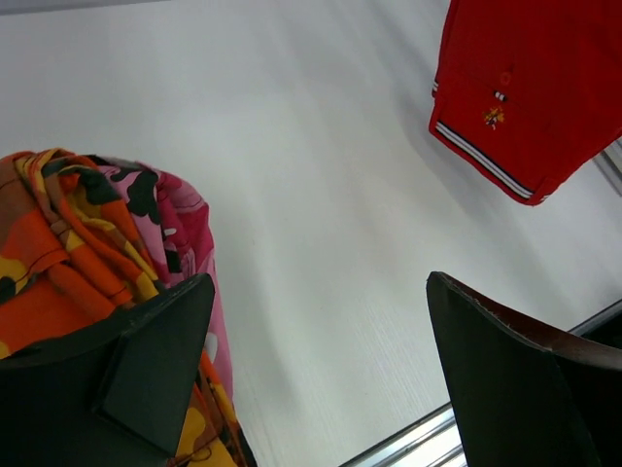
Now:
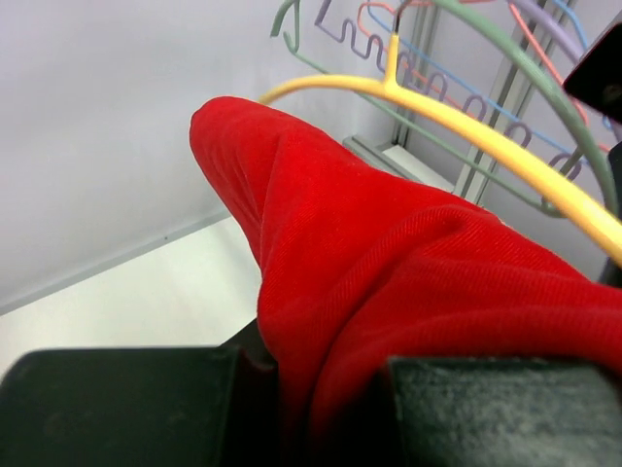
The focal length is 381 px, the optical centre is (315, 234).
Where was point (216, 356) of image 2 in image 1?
on the gripper
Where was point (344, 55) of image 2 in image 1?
out of view
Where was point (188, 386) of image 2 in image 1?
on the gripper
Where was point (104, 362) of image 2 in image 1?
on the gripper
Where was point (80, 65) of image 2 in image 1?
out of view
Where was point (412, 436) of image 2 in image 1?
on the gripper
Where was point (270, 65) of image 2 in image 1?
out of view
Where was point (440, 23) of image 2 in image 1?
out of view
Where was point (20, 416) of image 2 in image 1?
on the gripper
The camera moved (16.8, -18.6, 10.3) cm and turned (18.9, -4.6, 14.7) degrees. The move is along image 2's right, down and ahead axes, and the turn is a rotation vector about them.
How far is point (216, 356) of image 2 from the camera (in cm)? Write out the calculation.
Same point in image 1: it moves with the camera, so can't triangulate
Depth ≈ 3.4 cm
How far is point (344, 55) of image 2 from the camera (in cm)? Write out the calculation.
Same point in image 1: out of view, so can't triangulate
Depth ≈ 66.3 cm
